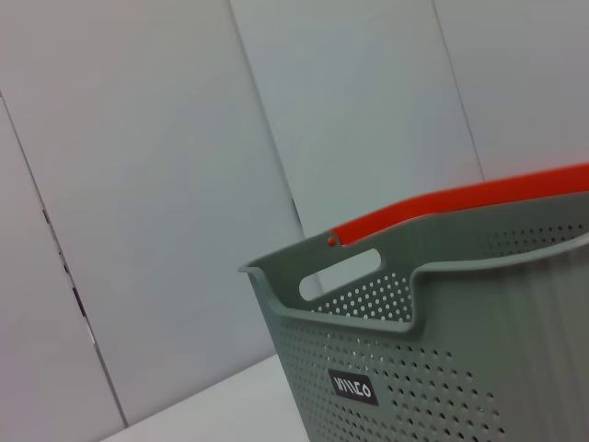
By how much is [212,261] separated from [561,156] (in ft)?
1.807

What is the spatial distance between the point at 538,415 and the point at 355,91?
540 millimetres

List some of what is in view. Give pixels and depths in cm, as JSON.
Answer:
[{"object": "bin", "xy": [443, 312], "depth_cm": 29.8}]

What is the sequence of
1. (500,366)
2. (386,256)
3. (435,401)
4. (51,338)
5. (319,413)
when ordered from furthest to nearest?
(51,338) > (386,256) > (319,413) > (435,401) > (500,366)

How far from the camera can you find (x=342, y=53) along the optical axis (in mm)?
739

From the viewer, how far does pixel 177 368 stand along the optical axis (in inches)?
33.81

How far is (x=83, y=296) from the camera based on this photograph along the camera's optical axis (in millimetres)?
813

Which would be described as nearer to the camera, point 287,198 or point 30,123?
point 30,123

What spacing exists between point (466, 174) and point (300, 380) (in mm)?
299

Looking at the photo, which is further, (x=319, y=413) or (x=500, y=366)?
(x=319, y=413)

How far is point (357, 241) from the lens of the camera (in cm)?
63.2

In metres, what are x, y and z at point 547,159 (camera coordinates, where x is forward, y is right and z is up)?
(0.533, 0.234, 0.061)

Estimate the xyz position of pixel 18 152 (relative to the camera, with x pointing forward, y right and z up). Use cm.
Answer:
(78.9, -39.4, 10.0)

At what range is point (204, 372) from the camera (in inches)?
34.47

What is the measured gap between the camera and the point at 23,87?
794 millimetres

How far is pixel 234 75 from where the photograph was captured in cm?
92.7

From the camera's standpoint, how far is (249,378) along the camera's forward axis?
2.758 ft

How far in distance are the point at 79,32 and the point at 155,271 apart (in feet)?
1.212
